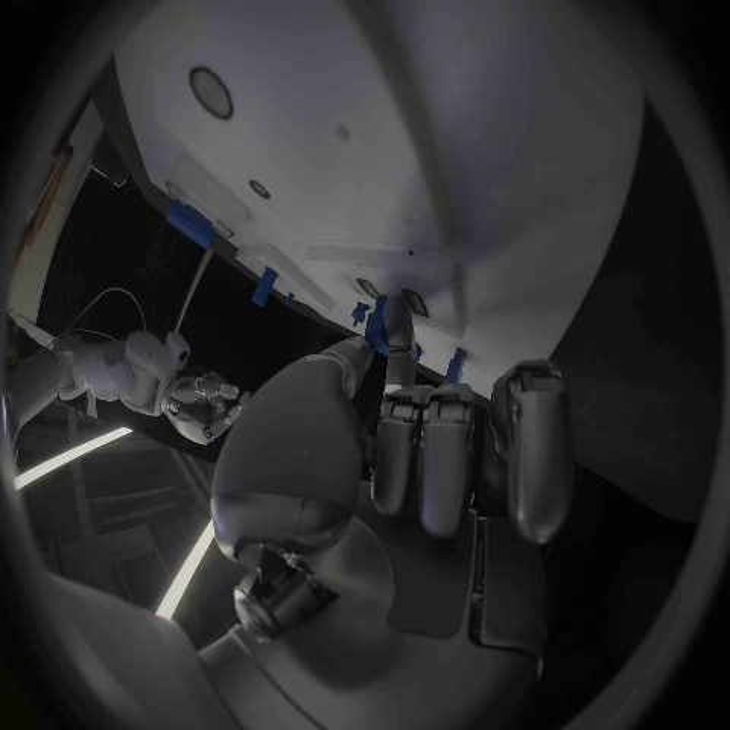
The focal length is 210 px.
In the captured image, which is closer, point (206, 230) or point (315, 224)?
point (315, 224)

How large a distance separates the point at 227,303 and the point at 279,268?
0.95 meters

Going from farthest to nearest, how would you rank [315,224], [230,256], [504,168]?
1. [230,256]
2. [315,224]
3. [504,168]

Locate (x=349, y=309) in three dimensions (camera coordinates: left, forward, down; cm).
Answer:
(2.4, 25.2, -5.7)

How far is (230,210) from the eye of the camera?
0.12 meters

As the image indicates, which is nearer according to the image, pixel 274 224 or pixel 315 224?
pixel 315 224

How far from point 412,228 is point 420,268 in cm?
2.6

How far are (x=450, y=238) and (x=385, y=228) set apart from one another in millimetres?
25

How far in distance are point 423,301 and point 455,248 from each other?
3.8 cm

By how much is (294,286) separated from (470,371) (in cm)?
21.4

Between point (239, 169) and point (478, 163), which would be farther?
point (239, 169)

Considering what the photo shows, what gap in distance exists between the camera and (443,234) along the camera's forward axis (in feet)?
0.20

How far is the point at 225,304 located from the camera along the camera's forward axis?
893mm

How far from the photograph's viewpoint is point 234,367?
0.88 metres

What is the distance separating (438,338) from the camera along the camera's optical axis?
16.9 cm

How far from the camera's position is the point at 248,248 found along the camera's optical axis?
0.759ft

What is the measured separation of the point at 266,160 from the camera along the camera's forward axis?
0.211 feet

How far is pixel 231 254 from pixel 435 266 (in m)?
0.55

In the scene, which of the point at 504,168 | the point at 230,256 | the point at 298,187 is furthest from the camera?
the point at 230,256

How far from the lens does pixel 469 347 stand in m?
0.15

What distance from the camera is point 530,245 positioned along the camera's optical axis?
0.05 meters

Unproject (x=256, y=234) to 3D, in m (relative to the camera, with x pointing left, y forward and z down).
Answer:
(0.116, 0.181, -0.110)

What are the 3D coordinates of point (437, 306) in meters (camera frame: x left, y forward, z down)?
(-0.037, 0.104, -0.026)
